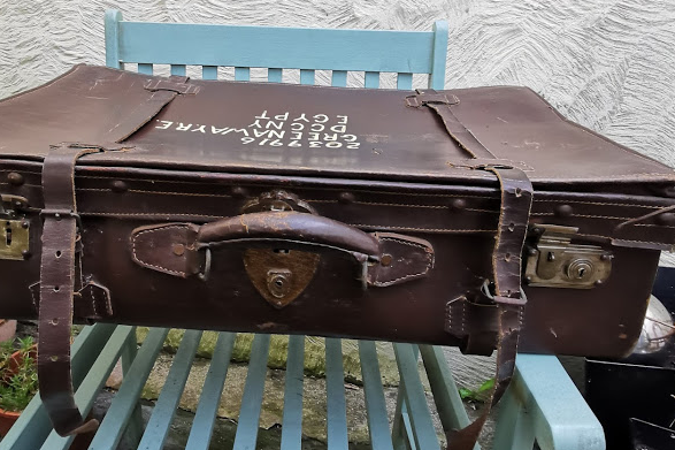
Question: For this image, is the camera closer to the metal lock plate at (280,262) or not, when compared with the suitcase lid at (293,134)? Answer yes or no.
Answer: yes

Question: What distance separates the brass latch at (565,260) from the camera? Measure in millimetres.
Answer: around 550 mm

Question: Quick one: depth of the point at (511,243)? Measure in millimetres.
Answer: around 532 mm

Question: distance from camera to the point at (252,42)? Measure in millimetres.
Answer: around 885 mm

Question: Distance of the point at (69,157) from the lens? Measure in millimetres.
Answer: around 547 mm

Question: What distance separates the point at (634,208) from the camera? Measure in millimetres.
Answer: around 530 mm

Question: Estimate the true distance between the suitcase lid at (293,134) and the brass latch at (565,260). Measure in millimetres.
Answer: around 268 mm

